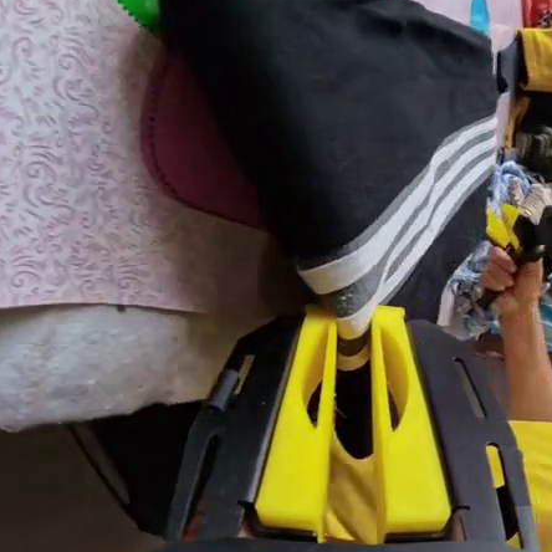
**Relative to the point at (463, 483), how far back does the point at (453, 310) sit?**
About 525 mm further away.

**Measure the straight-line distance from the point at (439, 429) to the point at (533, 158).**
Looks like 806 mm.

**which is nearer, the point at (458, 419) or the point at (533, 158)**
The point at (458, 419), it seems.

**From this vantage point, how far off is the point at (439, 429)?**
Depth: 69 mm.

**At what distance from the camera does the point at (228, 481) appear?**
It's about 66 mm away.

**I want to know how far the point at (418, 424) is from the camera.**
Somewhere near 72 mm.

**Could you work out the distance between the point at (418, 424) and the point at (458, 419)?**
I get 10 mm.

